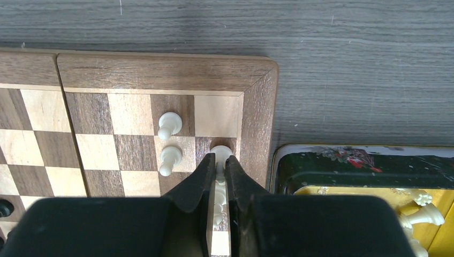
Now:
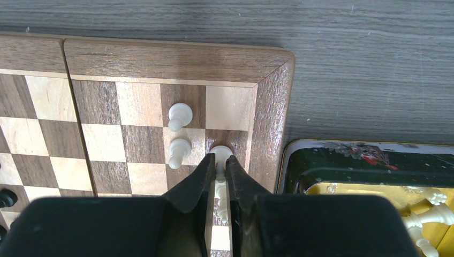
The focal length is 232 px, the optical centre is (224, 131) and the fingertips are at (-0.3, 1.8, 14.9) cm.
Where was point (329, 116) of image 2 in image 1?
[316, 121]
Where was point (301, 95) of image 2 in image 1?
[288, 101]
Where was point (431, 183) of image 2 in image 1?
[413, 185]
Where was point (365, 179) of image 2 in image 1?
[349, 182]
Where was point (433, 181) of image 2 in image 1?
[415, 182]
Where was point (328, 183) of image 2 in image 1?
[317, 186]
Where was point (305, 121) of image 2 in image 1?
[293, 127]
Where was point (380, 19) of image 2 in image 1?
[359, 28]
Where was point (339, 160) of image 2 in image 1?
[325, 164]
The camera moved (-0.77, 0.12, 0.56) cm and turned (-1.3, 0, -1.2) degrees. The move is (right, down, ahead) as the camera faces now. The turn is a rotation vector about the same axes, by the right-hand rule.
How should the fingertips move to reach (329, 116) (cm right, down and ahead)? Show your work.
Same point in image 1: (316, 121)
Lens distortion: small
Without the rotation = (316, 121) rotated by (1.3, 0, 1.2) degrees = (316, 118)
Shift in x = 316 - 329 = -13 px
Pixels from centre = 316 - 224 = 92 px
Depth = (focal length * move right - pixels from centre * move ahead) / shift = (232 * (-0.77) - 92 * 0.56) / (-13) = (-178.64 - 51.52) / (-13) = -230.16 / (-13) = 17.7 cm
Right of the camera = (x - centre x) * depth / focal length = (329 - 224) * 17.7 / 232 = 8.0 cm
Down from the camera = (y - centre y) * depth / focal length = (116 - 131) * 17.7 / 232 = -1.1 cm
From the fingertips = (right, down, depth) - fingertips = (8.0, -1.1, 17.7) - (-0.3, 1.8, 14.9) = (8.3, -2.9, 2.8) cm
Is that point where the fingertips would close? no
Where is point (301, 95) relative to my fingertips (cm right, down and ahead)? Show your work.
Same point in image 1: (288, 101)
Lens distortion: small
Without the rotation = (288, 101) rotated by (1.3, 0, 1.2) degrees = (289, 97)
Shift in x = 289 - 301 = -12 px
Pixels from centre = 289 - 224 = 65 px
Depth = (focal length * move right - pixels from centre * move ahead) / shift = (232 * (-0.77) - 65 * 0.56) / (-12) = (-178.64 - 36.4) / (-12) = -215.04 / (-12) = 17.9 cm
Right of the camera = (x - centre x) * depth / focal length = (301 - 224) * 17.9 / 232 = 5.9 cm
Down from the camera = (y - centre y) * depth / focal length = (95 - 131) * 17.9 / 232 = -2.8 cm
From the fingertips = (right, down, depth) - fingertips = (5.9, -2.8, 17.9) - (-0.3, 1.8, 14.9) = (6.2, -4.6, 3.0) cm
Is that point where the fingertips would close? no
